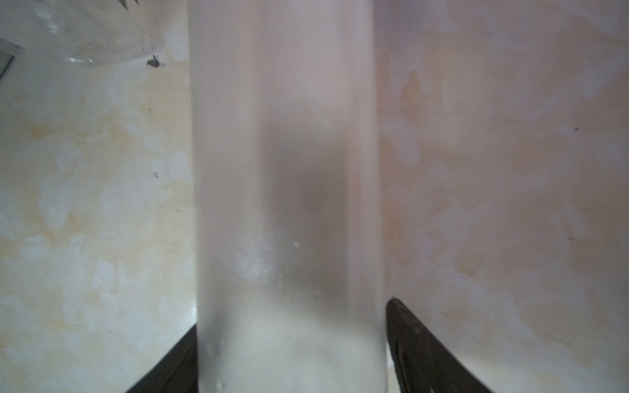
Prompt: What distance separates the point at (115, 267) from the camera (mm)? Leave out the unit.
Response: 128

Prompt: Now find how far the point at (115, 267) is from the point at (516, 17). Give it in mm. Leave out the unit.
Response: 239

Prompt: How far is the point at (477, 170) from me, looking through this camera (mm)? Leave out the unit.
Response: 103

Prompt: For this image, is the point at (482, 192) less than 240 mm away from the camera? Write 1 for yes and 0 for no.
Response: 1

Prompt: Find the distance between the point at (482, 192) and the point at (516, 176). Give it in mm. Leave out the unit.
Response: 16

